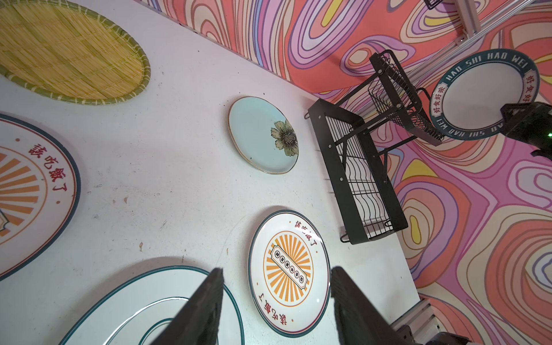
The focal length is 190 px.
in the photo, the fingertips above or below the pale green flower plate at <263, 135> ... Below.
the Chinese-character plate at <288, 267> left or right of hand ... Right.
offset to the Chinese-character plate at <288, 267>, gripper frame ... Right: 2.2 cm, down: 24.0 cm, forward: 19.2 cm.
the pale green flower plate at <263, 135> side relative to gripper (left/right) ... Left.
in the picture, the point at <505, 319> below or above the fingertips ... Below.
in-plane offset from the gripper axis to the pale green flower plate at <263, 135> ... Left: 3.3 cm, down: 5.8 cm.
